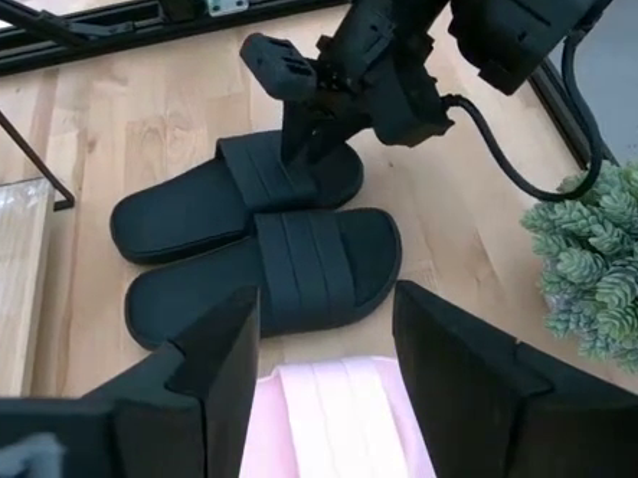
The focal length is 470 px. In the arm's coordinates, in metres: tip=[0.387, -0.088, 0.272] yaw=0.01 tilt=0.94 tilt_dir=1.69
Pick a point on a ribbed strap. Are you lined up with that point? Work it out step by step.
Ribbed strap: pixel (275, 185)
Spot straight below the gripper: (346, 438)
Offset right in the picture ~ -0.047 m
Offset up in the picture ~ 0.202 m
Picture right, in the arm's axes = (cos(yaw), sin(yaw)) = (cos(0.01), sin(0.01)) = (1.000, 0.010)
Picture up, in the arm's axes = (-sin(yaw), cos(yaw)) = (-0.010, 1.000)
Move = offset right * picture right + offset up * picture up = -0.047 * (1.000, 0.010) + 0.202 * (-0.010, 1.000) = (-0.049, 0.202) m
Target = tip + move = (0.387, -0.088) + (-0.049, 0.202) = (0.338, 0.114) m
Length of the move = sqrt((-0.049)**2 + 0.202**2) = 0.208 m
Lined up (within 0.02 m)? 0.208 >= 0.02, so no
